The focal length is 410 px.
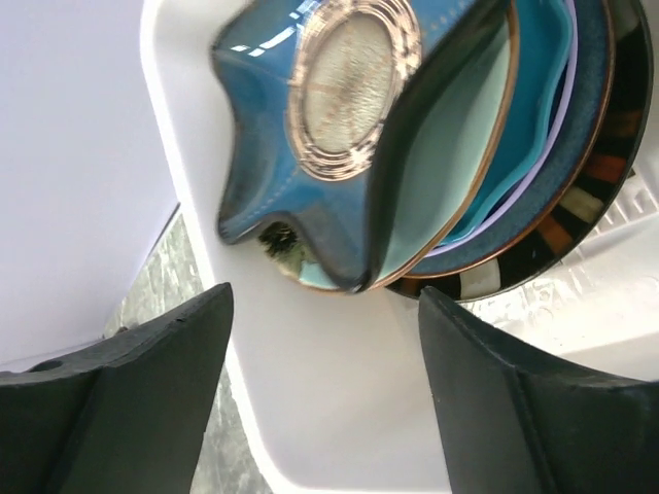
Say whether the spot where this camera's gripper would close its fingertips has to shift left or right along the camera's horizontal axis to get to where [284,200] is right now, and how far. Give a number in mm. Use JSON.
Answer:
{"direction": "left", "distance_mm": 25}

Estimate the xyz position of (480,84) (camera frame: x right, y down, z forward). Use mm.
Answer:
(56, -63, 158)

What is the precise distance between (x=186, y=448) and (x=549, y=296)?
227mm

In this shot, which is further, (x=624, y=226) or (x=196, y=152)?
(x=196, y=152)

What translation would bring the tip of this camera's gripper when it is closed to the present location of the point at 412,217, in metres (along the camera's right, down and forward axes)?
(0.037, -0.030, 0.021)

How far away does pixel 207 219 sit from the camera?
26.6 cm

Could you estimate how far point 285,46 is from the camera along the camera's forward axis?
0.255 metres

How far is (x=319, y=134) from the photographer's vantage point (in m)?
0.237

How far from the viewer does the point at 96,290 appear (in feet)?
2.569

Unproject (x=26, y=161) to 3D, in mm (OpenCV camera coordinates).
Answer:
(-342, -92, 439)

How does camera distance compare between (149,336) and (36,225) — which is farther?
(36,225)

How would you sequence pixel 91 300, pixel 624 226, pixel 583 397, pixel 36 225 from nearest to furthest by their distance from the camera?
pixel 583 397 → pixel 624 226 → pixel 36 225 → pixel 91 300

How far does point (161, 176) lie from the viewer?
571 millimetres

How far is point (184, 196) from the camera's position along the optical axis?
26.9 centimetres

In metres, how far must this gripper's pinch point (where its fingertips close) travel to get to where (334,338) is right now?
0.142

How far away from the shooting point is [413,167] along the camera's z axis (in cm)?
17.3

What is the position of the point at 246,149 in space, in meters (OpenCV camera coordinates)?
(-0.058, -0.060, 0.257)

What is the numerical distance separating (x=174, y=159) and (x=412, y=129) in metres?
0.181

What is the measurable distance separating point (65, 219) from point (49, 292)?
0.760 ft

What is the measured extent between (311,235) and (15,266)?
0.618 metres

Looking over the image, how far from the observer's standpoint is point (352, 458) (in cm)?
21.9

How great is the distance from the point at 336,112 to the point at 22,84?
12.83 inches

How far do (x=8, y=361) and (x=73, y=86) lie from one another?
0.784 metres

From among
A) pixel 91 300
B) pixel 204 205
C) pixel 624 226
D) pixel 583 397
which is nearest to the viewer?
pixel 583 397

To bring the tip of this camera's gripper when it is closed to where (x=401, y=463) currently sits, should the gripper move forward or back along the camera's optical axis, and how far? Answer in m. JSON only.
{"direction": "forward", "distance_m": 0.046}

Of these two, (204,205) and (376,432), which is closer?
(376,432)

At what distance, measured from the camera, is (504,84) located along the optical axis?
15.2cm
